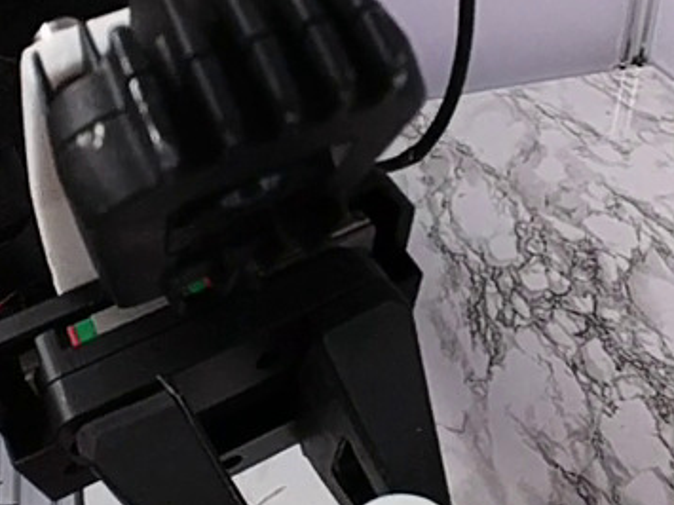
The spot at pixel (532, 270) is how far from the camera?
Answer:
519 mm
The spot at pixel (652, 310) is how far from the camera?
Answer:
476 mm
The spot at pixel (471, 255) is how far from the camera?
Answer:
538 mm
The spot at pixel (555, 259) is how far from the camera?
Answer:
526 mm
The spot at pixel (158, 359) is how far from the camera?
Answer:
112 mm
